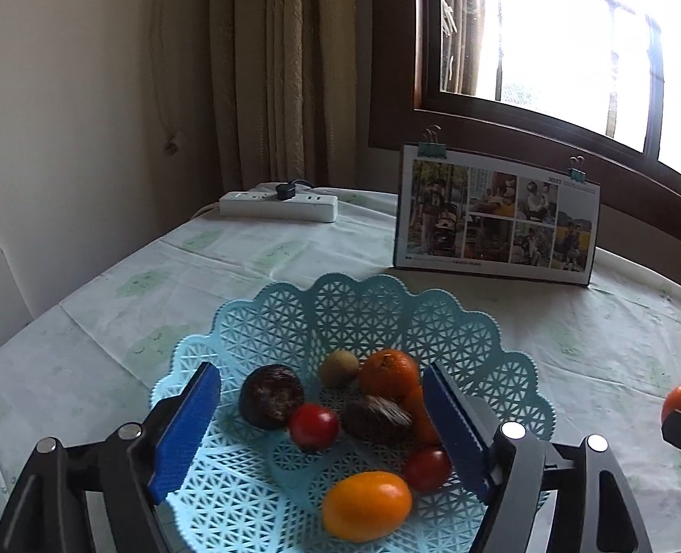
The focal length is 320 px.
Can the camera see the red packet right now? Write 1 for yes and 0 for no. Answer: 0
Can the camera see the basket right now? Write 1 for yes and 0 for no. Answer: 1
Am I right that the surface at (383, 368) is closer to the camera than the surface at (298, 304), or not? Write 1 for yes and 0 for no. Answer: 1
